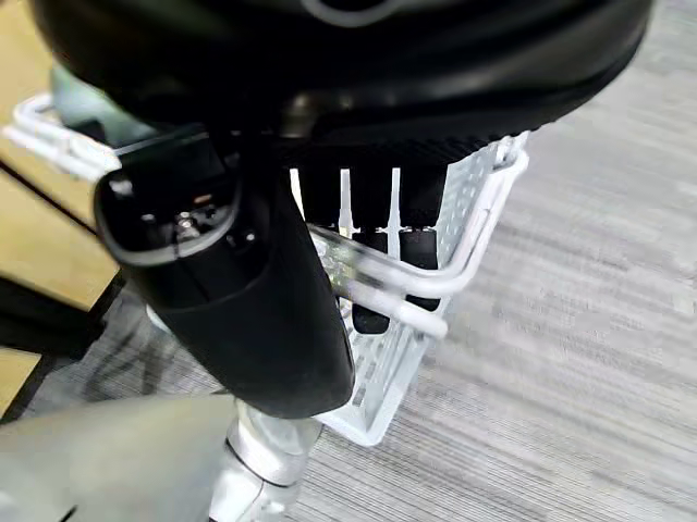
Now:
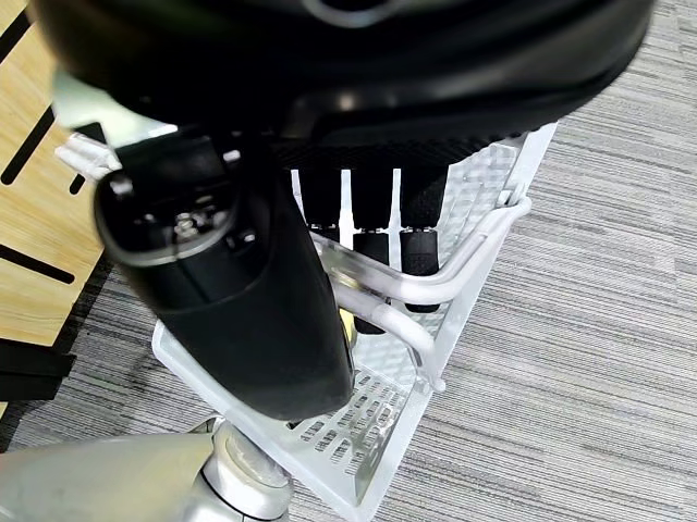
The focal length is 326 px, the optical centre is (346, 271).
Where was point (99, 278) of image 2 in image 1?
hidden
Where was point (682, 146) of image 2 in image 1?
out of view
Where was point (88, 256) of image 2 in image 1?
hidden
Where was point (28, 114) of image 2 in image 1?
hidden
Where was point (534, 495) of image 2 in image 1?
out of view
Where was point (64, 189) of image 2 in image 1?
hidden
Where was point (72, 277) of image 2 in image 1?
hidden
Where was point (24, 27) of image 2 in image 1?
hidden
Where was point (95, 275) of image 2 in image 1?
hidden
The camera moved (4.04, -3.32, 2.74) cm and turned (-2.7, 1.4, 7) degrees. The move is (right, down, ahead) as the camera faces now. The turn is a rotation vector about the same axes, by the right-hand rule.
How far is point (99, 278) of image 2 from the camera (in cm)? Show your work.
In image 1: hidden, so can't triangulate
Depth ~ 69.7 cm
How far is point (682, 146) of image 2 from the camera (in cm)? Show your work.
In image 1: out of view, so can't triangulate
Depth ~ 76.9 cm
